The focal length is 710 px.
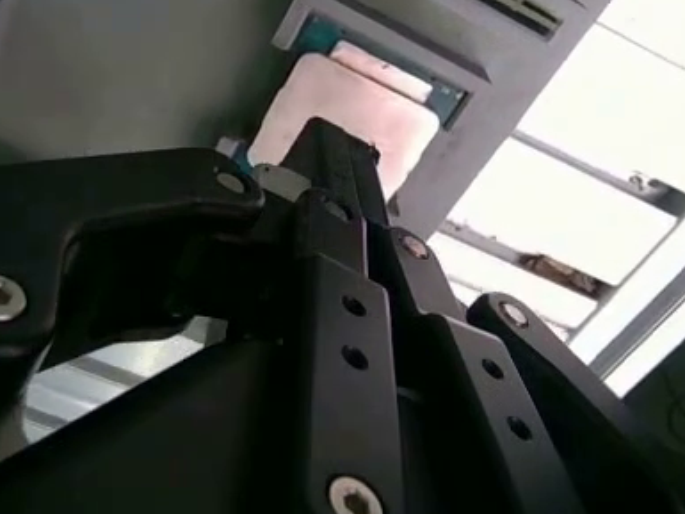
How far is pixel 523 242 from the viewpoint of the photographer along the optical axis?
240mm

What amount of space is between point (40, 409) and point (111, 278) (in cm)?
21.7

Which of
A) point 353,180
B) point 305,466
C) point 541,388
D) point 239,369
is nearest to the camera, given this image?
point 305,466

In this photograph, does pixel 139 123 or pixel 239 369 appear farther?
pixel 139 123

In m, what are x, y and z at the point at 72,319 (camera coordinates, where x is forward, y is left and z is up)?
(0.098, 0.038, -0.009)

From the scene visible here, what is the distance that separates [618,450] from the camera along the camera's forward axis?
0.10 meters

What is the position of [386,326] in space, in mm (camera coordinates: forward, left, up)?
(98, -6, -9)

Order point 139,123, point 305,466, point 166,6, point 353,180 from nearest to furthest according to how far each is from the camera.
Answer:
point 305,466 → point 353,180 → point 166,6 → point 139,123

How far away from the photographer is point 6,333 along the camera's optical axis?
67 millimetres

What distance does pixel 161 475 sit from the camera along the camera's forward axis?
6.8 centimetres

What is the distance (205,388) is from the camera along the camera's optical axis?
0.08 meters

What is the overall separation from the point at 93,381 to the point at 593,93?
0.687ft

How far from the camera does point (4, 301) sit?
7.1cm

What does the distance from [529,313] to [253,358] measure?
59mm

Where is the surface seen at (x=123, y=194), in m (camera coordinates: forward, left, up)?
(0.097, 0.031, 0.009)

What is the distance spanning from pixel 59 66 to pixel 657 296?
0.692ft

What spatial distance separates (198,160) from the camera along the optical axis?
0.11 meters

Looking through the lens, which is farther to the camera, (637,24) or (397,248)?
(637,24)

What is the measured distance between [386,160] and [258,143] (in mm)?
36

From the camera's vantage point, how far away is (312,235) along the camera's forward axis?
0.370ft

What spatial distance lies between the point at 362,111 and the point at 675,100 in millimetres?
95

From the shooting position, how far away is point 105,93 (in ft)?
0.65

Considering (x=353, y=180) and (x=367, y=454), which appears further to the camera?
(x=353, y=180)
